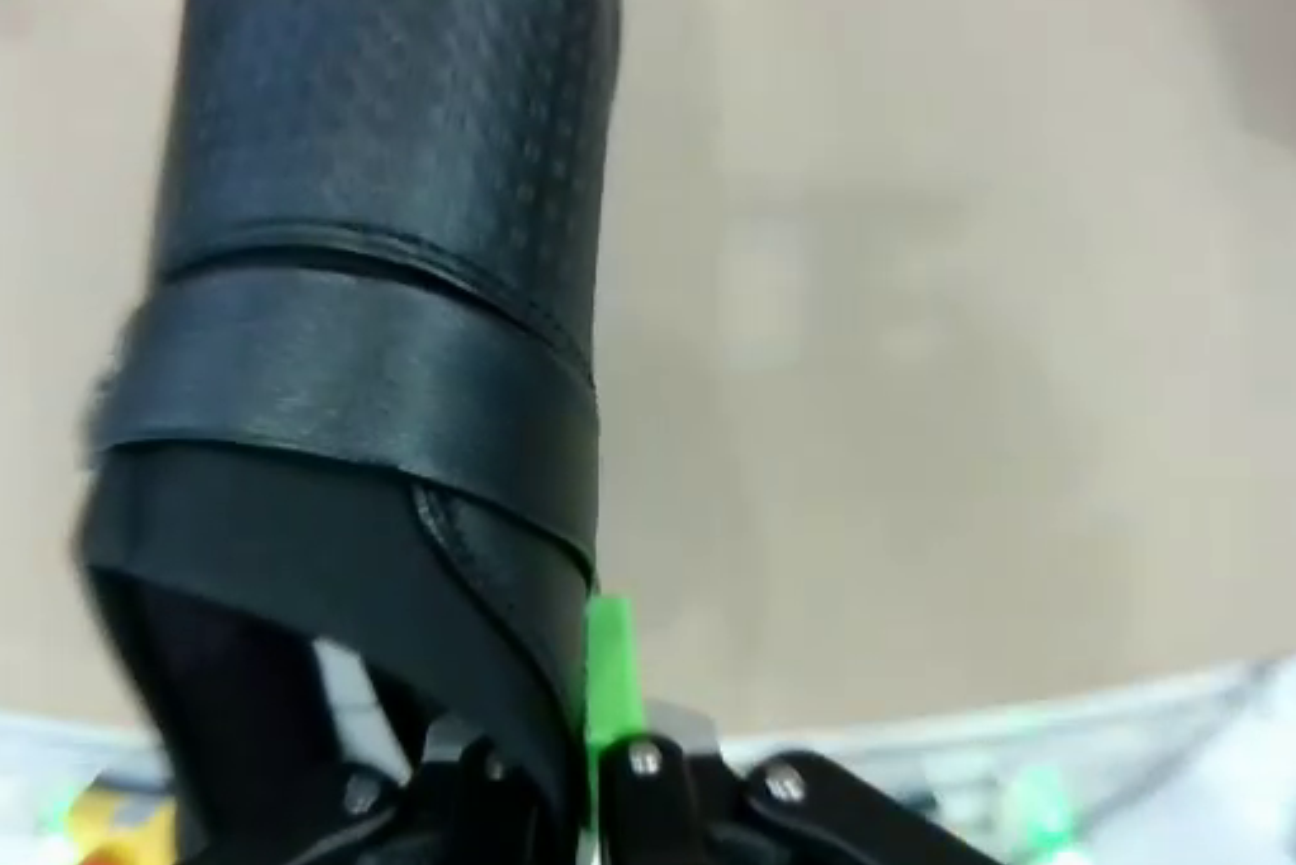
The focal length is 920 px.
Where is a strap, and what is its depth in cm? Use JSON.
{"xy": [325, 364], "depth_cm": 9.4}
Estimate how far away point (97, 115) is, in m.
0.33
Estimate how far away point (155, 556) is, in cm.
9.0
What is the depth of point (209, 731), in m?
0.12
